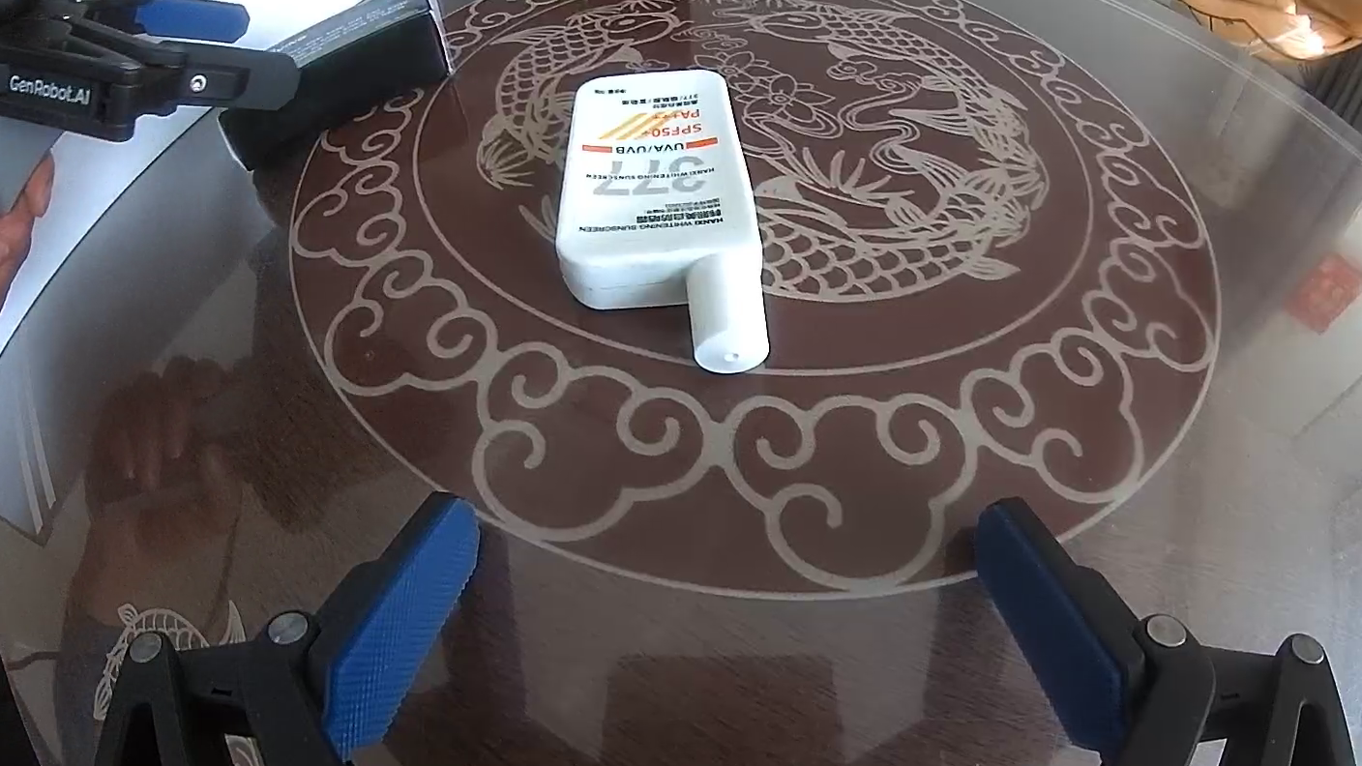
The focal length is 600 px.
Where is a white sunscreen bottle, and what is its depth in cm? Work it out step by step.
Pixel: (660, 189)
Endpoints: (555, 233), (757, 218)
Span in the image = sqrt((757 - 555)^2 + (233 - 218)^2) = 203 px
Real span ≈ 4.5 cm
Depth = focal length * real span / span in the image = 600 * 4.5 / 203 = 13.3 cm
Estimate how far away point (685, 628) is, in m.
0.10
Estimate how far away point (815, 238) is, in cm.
15.4
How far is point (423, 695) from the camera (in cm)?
8.8
